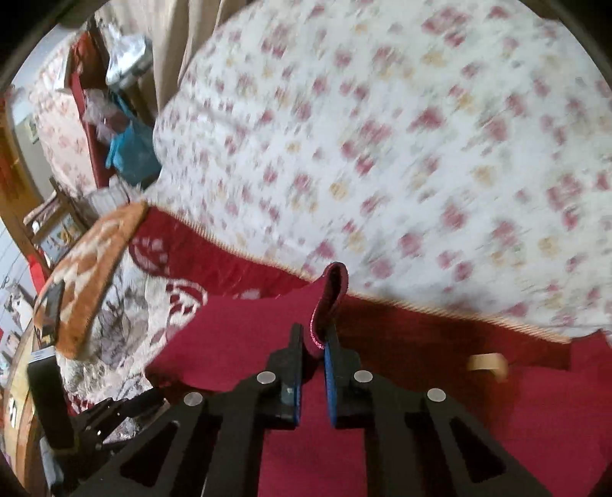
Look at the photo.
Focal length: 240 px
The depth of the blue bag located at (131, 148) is 579 mm.
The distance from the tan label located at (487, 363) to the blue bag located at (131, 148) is 1043 mm.
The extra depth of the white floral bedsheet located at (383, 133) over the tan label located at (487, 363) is 62 mm.
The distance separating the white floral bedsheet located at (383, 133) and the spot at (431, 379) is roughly 261 mm.
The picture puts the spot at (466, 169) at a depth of 185 mm.
